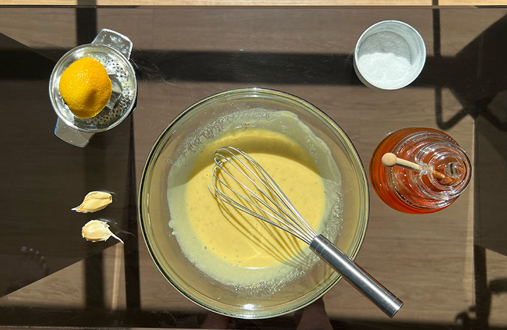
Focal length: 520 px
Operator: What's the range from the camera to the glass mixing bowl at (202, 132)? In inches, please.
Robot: That's 23 in.
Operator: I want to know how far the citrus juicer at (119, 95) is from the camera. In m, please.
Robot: I'd estimate 0.57 m.
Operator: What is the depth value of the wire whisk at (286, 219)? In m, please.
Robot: It's roughly 0.59 m from the lens.
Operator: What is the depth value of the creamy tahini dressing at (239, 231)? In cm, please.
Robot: Around 59 cm.
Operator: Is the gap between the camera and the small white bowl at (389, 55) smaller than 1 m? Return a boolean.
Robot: True
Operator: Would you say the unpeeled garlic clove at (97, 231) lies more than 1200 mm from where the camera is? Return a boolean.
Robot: False
